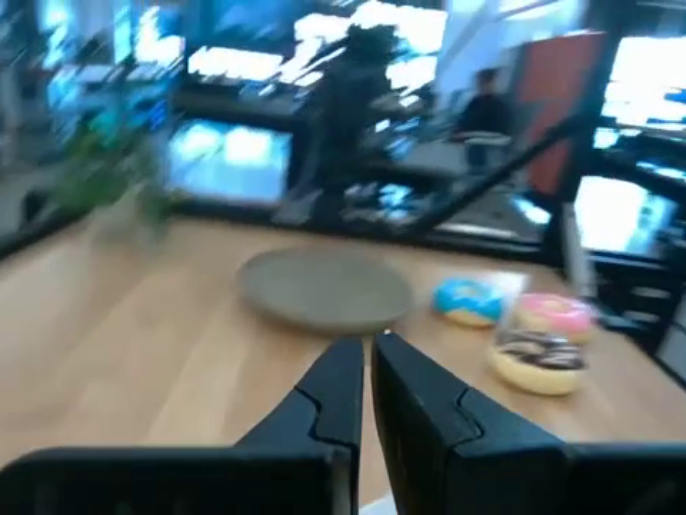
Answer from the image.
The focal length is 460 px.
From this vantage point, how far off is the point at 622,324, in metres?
0.585 m

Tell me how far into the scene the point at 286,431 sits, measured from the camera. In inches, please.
2.4 in

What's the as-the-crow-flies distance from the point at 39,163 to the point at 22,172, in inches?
5.3 in

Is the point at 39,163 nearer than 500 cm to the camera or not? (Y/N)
Y

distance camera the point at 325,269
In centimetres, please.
58.1 cm

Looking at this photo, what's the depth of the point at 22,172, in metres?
3.131 m

